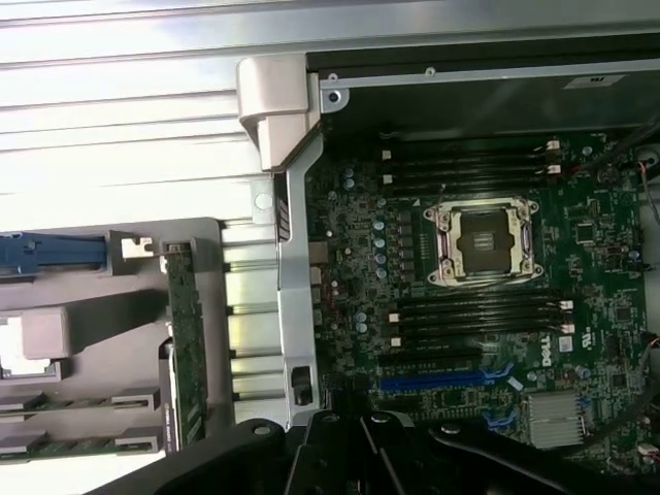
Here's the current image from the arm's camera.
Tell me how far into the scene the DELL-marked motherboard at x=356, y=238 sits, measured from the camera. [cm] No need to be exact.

35 cm

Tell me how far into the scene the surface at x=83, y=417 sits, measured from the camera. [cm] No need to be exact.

36 cm

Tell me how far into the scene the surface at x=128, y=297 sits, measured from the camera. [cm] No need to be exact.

32 cm

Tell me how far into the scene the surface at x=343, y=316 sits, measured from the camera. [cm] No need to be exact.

35 cm

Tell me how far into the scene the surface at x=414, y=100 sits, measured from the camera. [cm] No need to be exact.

24 cm

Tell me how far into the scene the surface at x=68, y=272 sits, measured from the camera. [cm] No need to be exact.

36 cm

